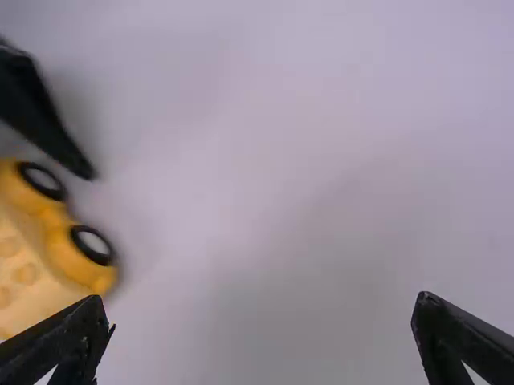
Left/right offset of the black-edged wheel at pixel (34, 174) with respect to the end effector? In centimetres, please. 12.0 centimeters to the left
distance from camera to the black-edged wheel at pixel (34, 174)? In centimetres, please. roughly 16.7 centimeters
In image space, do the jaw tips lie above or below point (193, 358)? above
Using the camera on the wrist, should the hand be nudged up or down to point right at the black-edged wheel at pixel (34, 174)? up
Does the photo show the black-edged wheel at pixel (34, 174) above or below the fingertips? above
